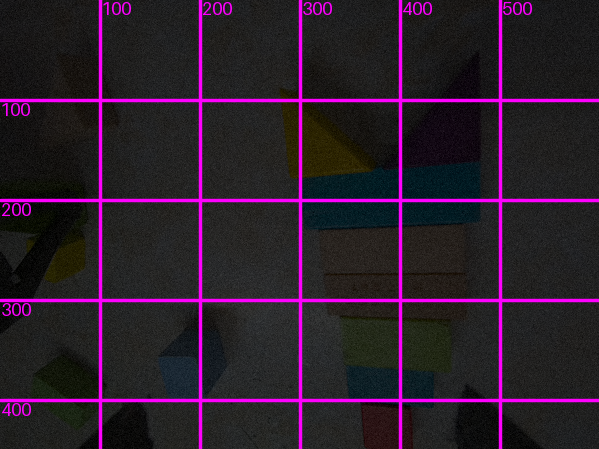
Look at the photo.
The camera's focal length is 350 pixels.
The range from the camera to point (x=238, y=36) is 19.6 centimeters.
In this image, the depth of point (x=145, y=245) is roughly 25.0 centimeters.
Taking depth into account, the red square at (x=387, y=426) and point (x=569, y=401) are 10.2 centimeters apart.
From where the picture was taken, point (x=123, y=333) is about 27.8 centimeters away.
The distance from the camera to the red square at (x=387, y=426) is 21.3 centimeters.
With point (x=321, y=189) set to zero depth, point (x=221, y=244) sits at 4.4 centimeters.
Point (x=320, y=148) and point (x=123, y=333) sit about 21.7 centimeters from each other.
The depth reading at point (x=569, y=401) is 19.4 centimeters.
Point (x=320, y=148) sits 16.9 centimeters from the camera.
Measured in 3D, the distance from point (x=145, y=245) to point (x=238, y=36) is 14.6 centimeters.
